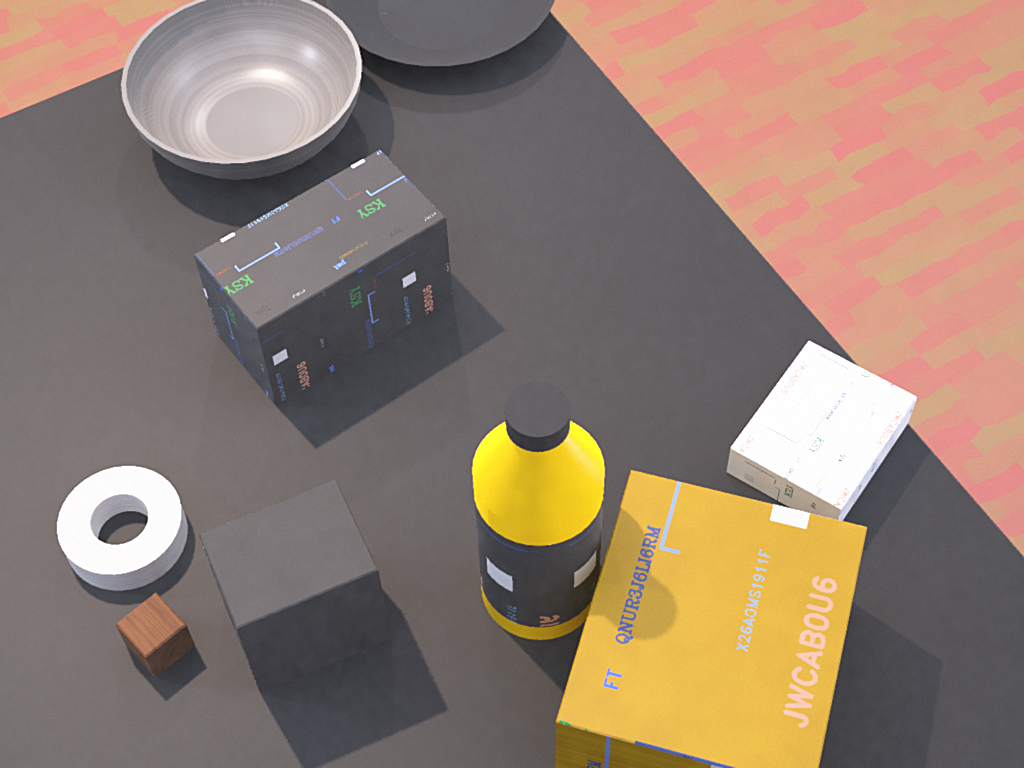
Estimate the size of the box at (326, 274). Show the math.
True span ≈ 15.0 cm
Endpoints: (221, 338), (435, 208)
Span in the image = √((435 − 221)² + (338 − 208)²) = 250 px
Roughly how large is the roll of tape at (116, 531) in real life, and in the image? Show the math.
True span ≈ 6.6 cm
Endpoints: (66, 556), (179, 500)
Span in the image = √((179 − 66)² + (556 − 500)²) = 126 px
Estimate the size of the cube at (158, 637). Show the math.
True span ≈ 3.4 cm
Endpoints: (135, 609), (176, 660)
Span in the image = √((176 − 135)² + (660 − 609)²) = 65 px
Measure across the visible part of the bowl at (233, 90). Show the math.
True span ≈ 14.9 cm
Endpoints: (122, 90), (358, 90)
Span in the image = 358 − 122 = 236 px
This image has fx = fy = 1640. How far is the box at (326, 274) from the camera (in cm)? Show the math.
Distance = focal length × true span ÷ span in the image = 1640 × 15.0 ÷ 250 = 98.4 cm
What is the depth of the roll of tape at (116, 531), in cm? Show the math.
Distance = focal length × true span ÷ span in the image = 1640 × 6.6 ÷ 126 = 85.9 cm
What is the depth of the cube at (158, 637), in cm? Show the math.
Distance = focal length × true span ÷ span in the image = 1640 × 3.4 ÷ 65 = 85.8 cm
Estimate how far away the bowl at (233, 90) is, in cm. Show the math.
Distance = focal length × true span ÷ span in the image = 1640 × 14.9 ÷ 236 = 103.5 cm
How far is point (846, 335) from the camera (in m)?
1.975
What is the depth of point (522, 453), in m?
0.755
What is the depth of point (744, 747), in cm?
75.6
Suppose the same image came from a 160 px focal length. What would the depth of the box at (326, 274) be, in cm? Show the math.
Distance = focal length × true span ÷ span in the image = 160 × 15.0 ÷ 250 = 9.6 cm
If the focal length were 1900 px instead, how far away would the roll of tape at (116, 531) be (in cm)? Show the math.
Distance = focal length × true span ÷ span in the image = 1900 × 6.6 ÷ 126 = 99.5 cm
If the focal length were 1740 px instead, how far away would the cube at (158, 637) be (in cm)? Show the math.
Distance = focal length × true span ÷ span in the image = 1740 × 3.4 ÷ 65 = 91.0 cm
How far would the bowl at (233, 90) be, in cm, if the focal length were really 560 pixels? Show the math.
Distance = focal length × true span ÷ span in the image = 560 × 14.9 ÷ 236 = 35.4 cm
